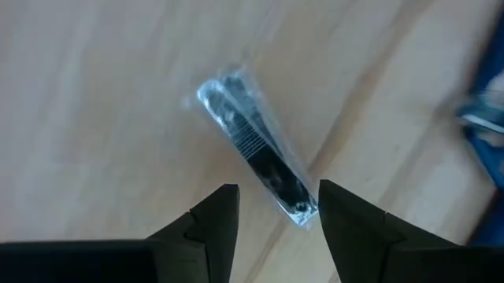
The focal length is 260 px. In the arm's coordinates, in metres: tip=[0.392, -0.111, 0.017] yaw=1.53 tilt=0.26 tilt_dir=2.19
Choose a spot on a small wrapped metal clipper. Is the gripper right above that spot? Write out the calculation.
Small wrapped metal clipper: pixel (256, 149)
Going straight down, the gripper lands at: (273, 182)
Error right in the picture ≈ -0.008 m
Error up in the picture ≈ 0.016 m
Picture right, in the arm's axes = (cos(yaw), sin(yaw)) = (cos(1.53), sin(1.53)) = (0.041, 0.999)
Picture up, in the arm's axes = (-sin(yaw), cos(yaw)) = (-0.999, 0.041)
Move = error right × picture right + error up × picture up = -0.008 × (0.041, 0.999) + 0.016 × (-0.999, 0.041) = (-0.016, -0.007) m
Target = tip + move = (0.392, -0.111) + (-0.016, -0.007) = (0.376, -0.118) m
Distance to move = √((-0.016)² + (-0.007)²) = 0.017 m
Lined up (within 0.02 m)? 0.017 < 0.02, so yes
